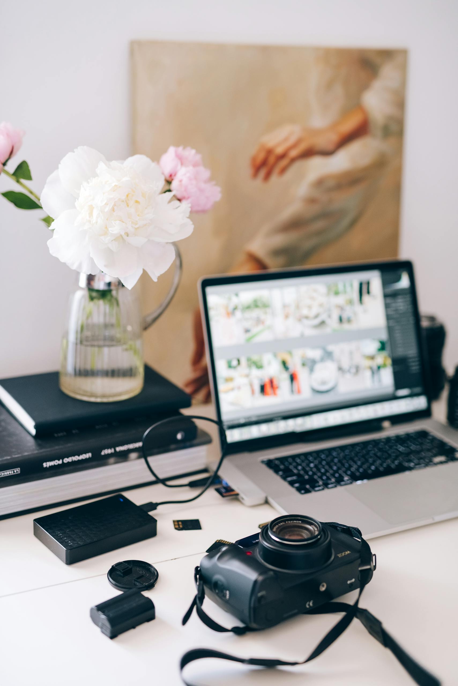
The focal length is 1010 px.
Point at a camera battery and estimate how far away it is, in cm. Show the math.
Pixel: (123, 612)
Edge pixels: (93, 621), (153, 603)
Size in the image = √((153 - 93)² + (621 - 603)²) = 63 px
Real size ≈ 4.8 cm
Depth = focal length · real size / size in the image = 1010 · 4.8 / 63 = 77.0 cm
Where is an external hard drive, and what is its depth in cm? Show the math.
Pixel: (94, 529)
Edge pixels: (37, 537), (154, 519)
Size in the image = √((154 - 37)² + (537 - 519)²) = 118 px
Real size ≈ 10.4 cm
Depth = focal length · real size / size in the image = 1010 · 10.4 / 118 = 89.0 cm
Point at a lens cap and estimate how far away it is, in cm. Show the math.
Pixel: (132, 575)
Edge pixels: (106, 575), (158, 575)
Size in the image = 158 - 106 = 52 px
Real size ≈ 4.3 cm
Depth = focal length · real size / size in the image = 1010 · 4.3 / 52 = 83.5 cm
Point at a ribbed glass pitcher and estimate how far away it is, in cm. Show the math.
Pixel: (107, 339)
Edge pixels: (85, 399), (174, 244)
Size in the image = √((174 - 85)² + (399 - 244)²) = 179 px
Real size ≈ 18.0 cm
Depth = focal length · real size / size in the image = 1010 · 18.0 / 179 = 101.6 cm
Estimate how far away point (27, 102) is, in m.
1.041
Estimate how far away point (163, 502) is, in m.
0.968
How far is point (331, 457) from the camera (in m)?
1.067
